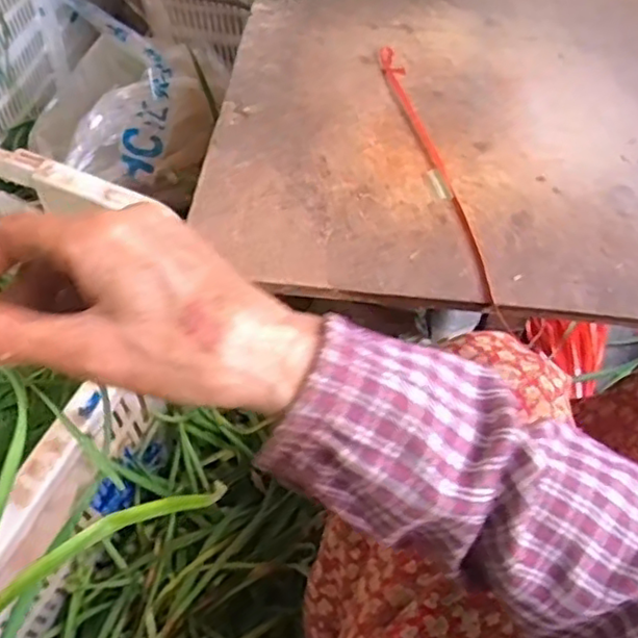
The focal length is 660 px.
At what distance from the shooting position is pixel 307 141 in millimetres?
565

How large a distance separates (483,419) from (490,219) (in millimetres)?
295

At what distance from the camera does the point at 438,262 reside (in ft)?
1.644

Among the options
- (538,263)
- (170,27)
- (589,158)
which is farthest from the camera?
(170,27)

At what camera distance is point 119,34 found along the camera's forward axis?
0.813m

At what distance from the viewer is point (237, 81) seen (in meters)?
0.604

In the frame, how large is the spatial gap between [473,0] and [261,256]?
0.382 meters

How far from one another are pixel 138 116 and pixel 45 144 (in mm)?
116

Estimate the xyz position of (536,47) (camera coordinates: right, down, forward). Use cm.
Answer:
(21.5, -26.8, 62.6)

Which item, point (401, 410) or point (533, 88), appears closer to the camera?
point (401, 410)

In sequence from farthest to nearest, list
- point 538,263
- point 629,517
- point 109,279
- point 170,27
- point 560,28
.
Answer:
1. point 170,27
2. point 560,28
3. point 538,263
4. point 629,517
5. point 109,279

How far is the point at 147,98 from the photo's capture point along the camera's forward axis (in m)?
0.822

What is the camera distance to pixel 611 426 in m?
0.525

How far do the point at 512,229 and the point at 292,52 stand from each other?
273 mm

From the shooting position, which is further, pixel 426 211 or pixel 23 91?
pixel 23 91

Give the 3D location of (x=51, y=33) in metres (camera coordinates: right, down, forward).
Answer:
(-0.420, -0.450, 1.037)

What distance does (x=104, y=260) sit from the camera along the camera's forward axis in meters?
0.238

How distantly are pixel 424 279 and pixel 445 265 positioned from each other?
2.1 cm

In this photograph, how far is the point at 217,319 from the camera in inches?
9.22

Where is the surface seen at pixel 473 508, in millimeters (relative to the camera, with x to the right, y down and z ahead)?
(57, 69, 245)

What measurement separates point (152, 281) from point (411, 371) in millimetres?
102

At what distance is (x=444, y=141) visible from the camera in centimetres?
56.0

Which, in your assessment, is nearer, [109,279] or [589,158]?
[109,279]
